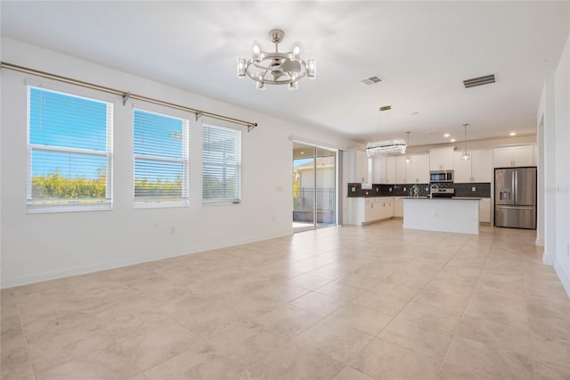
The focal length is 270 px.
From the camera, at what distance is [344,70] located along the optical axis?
151 inches

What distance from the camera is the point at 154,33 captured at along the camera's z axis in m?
2.99

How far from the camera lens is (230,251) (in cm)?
498

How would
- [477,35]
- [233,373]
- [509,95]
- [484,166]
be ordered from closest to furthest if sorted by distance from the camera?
[233,373] < [477,35] < [509,95] < [484,166]

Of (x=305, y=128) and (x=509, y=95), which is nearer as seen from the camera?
(x=509, y=95)

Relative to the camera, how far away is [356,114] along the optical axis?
20.1 ft

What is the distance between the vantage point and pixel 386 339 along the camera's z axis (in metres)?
2.04

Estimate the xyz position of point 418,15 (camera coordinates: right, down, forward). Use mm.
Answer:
(1294, -1693, 2633)

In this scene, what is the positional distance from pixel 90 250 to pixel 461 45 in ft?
17.6

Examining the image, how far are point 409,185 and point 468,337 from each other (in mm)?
9432

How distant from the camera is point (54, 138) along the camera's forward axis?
11.3 feet

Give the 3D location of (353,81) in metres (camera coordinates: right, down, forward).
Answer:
(1.06, -1.69, 4.23)

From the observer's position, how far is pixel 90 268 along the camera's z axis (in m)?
3.68

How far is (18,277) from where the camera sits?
10.4ft

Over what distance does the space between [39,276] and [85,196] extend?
1.08 meters

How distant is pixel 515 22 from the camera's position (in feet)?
9.00

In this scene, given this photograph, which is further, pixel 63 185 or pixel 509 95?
pixel 509 95

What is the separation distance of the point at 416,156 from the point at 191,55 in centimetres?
902

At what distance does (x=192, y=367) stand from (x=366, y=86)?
4348 mm

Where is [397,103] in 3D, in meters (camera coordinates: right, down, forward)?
(2.22, -1.69, 5.34)

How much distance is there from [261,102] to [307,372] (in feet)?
15.2

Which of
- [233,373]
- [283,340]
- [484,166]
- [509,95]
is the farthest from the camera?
[484,166]

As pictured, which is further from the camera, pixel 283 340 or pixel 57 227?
pixel 57 227
